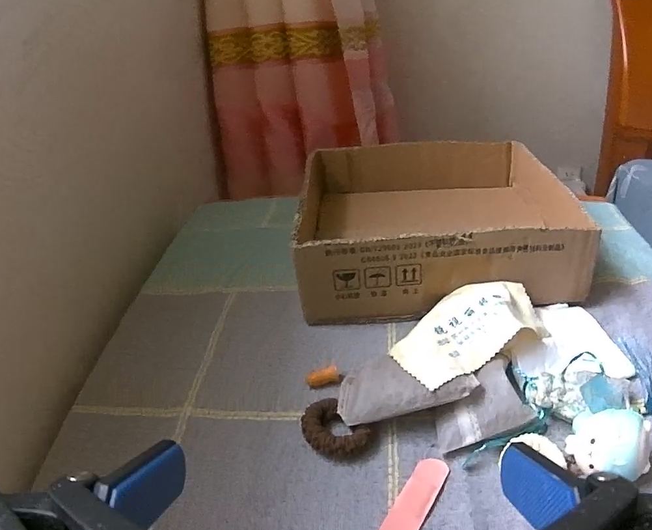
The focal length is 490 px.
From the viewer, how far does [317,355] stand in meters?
0.38

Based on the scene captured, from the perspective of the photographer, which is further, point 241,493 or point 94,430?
point 94,430

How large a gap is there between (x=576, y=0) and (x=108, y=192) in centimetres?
122.2

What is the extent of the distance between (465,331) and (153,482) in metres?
0.26

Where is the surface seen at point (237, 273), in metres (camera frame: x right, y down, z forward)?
(-0.090, 0.007, 0.493)

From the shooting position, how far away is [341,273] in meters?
0.38

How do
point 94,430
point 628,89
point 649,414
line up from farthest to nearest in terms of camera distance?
point 628,89 → point 94,430 → point 649,414

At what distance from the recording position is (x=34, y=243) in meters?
0.34

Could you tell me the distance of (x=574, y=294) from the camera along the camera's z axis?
0.39 metres

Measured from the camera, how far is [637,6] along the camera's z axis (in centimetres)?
89.9

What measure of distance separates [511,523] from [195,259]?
416 mm

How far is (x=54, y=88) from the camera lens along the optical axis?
1.206 feet

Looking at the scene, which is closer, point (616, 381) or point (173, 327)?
point (616, 381)

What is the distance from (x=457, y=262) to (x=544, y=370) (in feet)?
0.35

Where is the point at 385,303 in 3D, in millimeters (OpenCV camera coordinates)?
(48, 31, 393)

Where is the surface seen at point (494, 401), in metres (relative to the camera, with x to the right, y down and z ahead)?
(0.108, 0.085, 0.287)

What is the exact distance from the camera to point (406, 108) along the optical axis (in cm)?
122.8

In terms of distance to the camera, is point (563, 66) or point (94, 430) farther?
point (563, 66)

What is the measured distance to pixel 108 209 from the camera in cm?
47.0

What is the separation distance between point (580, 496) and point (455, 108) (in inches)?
49.66

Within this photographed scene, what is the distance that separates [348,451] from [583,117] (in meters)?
1.28

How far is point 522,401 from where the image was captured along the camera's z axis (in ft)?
0.97

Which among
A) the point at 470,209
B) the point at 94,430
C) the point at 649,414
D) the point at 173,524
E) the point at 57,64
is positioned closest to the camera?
the point at 173,524
